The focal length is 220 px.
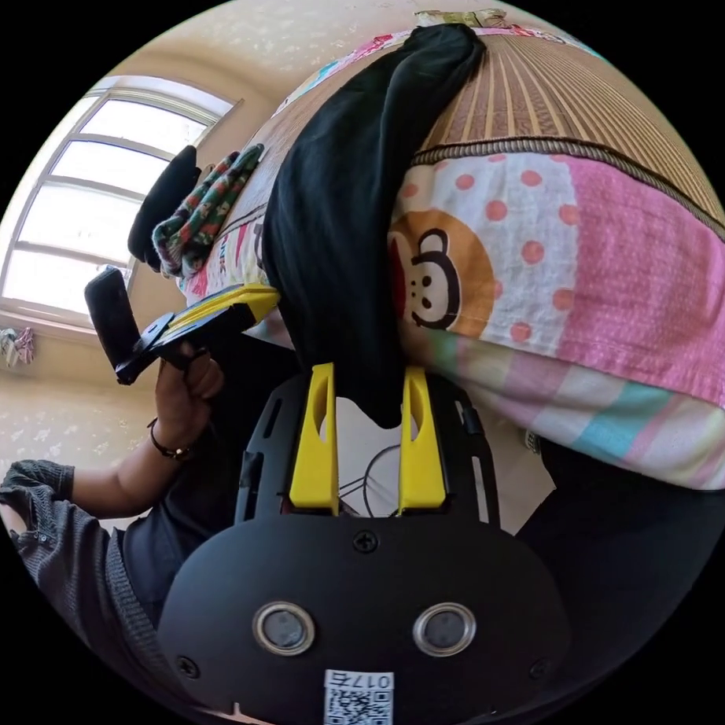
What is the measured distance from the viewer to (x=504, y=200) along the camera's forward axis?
74mm

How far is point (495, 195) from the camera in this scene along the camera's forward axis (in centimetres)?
7.6

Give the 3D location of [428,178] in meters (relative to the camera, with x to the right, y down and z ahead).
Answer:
(0.036, -0.104, 0.097)

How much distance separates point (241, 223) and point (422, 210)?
0.303 meters

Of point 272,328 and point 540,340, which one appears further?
point 272,328

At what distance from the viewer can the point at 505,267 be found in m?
0.085

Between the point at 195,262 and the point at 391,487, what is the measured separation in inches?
41.23

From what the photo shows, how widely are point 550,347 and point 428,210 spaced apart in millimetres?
93

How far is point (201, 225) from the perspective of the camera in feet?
1.178

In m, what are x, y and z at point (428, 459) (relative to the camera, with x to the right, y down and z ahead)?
(0.023, 0.033, 0.069)

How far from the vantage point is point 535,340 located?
8.8 cm

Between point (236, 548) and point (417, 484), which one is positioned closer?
point (236, 548)

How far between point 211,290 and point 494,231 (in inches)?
18.75

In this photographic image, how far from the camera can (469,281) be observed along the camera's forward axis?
0.100 metres

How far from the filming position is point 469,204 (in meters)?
0.086

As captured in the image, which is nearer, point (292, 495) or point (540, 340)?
point (292, 495)

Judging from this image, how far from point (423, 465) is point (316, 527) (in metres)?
0.040

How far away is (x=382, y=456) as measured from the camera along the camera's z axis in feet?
2.999

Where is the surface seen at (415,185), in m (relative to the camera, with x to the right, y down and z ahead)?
(0.030, -0.101, 0.102)

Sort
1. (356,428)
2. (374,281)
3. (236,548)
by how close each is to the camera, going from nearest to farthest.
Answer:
(236,548) → (374,281) → (356,428)

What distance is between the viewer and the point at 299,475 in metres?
0.064

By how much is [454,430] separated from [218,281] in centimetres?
43.4

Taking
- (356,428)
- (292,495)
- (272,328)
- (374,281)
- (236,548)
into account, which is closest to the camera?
(236,548)
